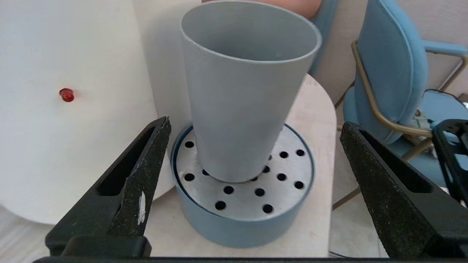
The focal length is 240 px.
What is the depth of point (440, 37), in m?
0.936
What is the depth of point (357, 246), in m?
0.941
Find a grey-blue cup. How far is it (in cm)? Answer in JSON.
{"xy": [251, 42], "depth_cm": 16.3}
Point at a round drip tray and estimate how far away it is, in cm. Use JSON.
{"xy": [231, 210], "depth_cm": 17.0}
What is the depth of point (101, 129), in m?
0.134
